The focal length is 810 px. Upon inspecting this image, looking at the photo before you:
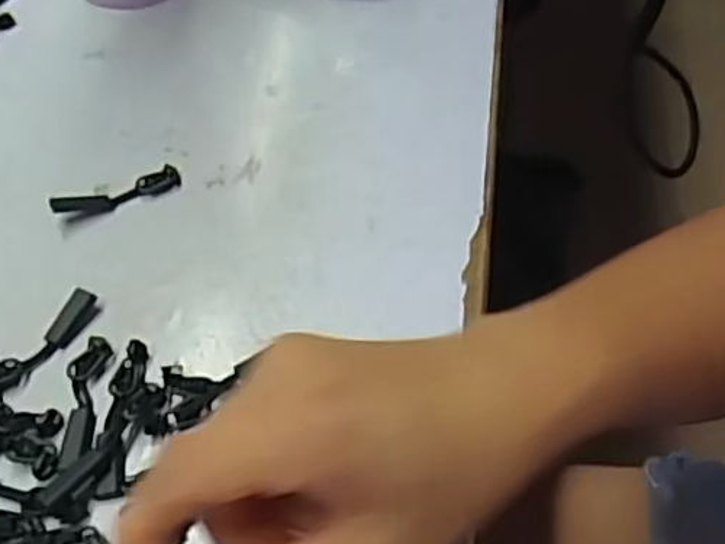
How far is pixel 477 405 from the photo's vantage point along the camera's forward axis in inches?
8.48

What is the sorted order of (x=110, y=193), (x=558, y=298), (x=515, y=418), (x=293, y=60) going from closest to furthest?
(x=515, y=418)
(x=558, y=298)
(x=110, y=193)
(x=293, y=60)

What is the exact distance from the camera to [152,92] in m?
0.402

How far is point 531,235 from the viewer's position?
72.2 centimetres

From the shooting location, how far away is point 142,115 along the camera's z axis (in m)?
0.393

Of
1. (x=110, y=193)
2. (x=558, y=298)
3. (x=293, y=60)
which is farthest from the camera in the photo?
(x=293, y=60)

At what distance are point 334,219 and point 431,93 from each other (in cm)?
9.5

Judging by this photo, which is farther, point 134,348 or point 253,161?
point 253,161

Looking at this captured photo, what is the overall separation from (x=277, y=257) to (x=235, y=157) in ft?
0.204

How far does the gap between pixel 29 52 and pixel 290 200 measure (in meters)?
0.175

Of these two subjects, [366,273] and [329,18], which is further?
[329,18]

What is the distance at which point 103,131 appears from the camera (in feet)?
1.278

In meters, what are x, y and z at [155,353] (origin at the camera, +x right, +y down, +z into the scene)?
(-0.077, 0.031, 0.311)

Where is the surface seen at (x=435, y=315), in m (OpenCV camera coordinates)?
(0.029, 0.017, 0.318)

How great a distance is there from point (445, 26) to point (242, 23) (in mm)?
110

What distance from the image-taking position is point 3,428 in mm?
283

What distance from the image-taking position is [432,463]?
0.664 ft

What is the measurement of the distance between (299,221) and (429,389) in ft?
0.502

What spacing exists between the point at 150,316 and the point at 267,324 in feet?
0.153

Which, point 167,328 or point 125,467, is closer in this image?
point 125,467

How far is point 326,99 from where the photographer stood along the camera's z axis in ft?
1.311

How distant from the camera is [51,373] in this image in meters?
0.304

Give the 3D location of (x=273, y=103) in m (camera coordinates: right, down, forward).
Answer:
(-0.043, -0.082, 0.402)
